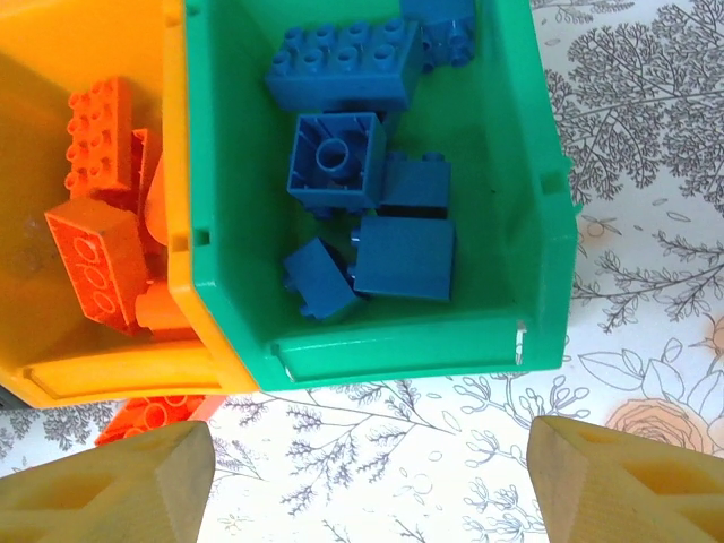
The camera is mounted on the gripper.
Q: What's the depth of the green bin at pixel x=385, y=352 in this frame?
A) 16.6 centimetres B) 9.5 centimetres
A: A
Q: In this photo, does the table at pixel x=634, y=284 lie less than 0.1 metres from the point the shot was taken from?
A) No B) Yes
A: A
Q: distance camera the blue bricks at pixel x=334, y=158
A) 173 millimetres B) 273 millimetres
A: A
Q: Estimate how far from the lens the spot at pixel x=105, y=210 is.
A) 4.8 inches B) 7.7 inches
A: B
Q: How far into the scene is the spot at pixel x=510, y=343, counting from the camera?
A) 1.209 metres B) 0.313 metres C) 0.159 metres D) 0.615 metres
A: C
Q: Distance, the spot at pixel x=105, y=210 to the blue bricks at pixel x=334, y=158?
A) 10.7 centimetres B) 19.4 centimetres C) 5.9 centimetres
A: A
